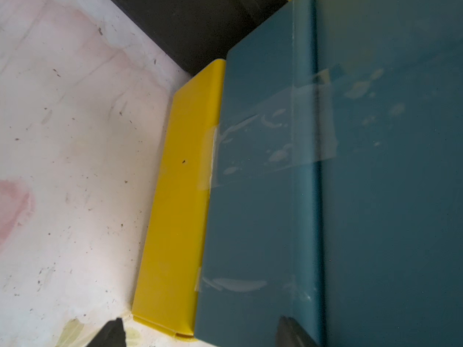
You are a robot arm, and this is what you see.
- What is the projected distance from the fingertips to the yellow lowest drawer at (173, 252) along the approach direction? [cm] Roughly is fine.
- about 8 centimetres
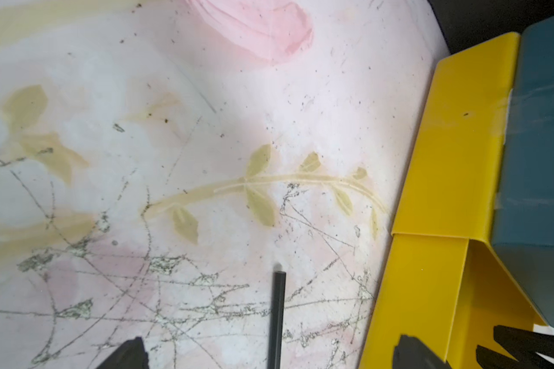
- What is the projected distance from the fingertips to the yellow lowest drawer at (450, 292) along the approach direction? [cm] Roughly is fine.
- about 9 centimetres
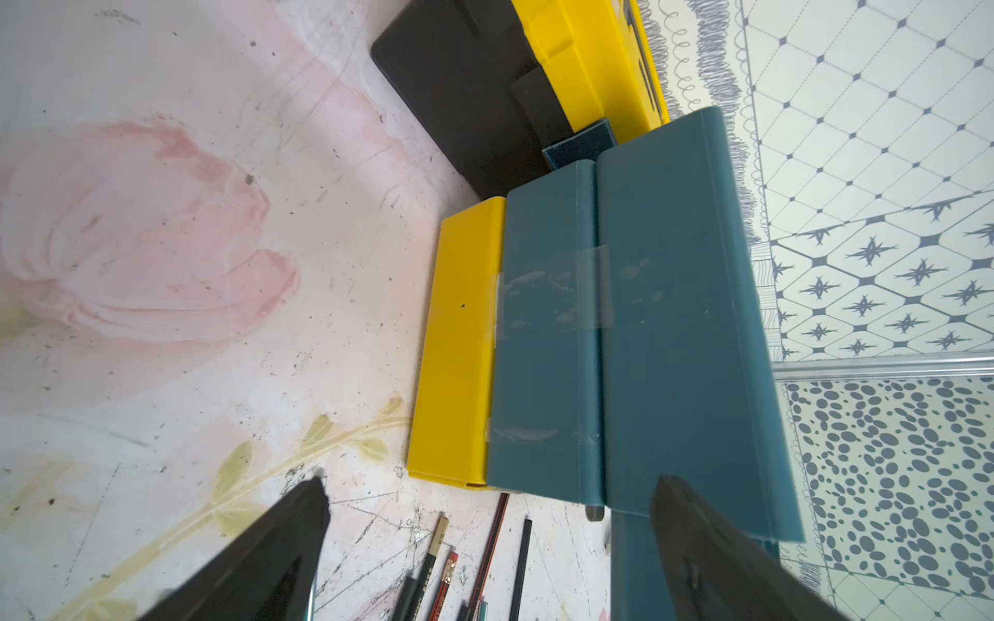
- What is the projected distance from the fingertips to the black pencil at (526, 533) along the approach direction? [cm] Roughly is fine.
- about 16 centimetres
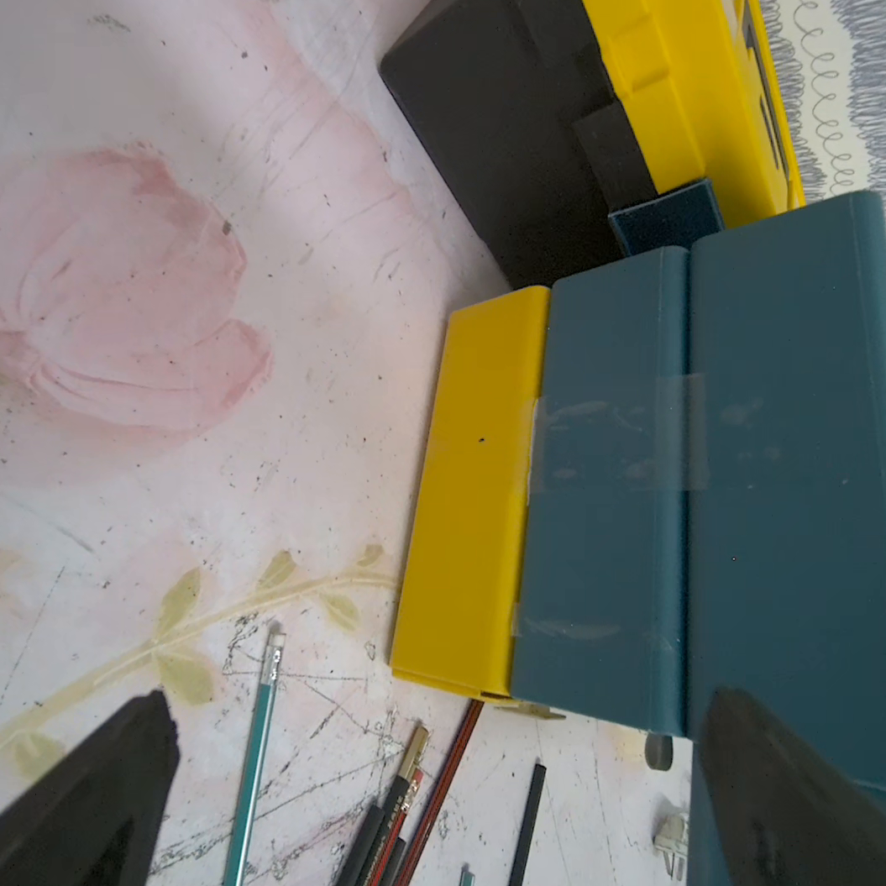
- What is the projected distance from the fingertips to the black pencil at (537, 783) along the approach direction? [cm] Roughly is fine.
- about 18 centimetres
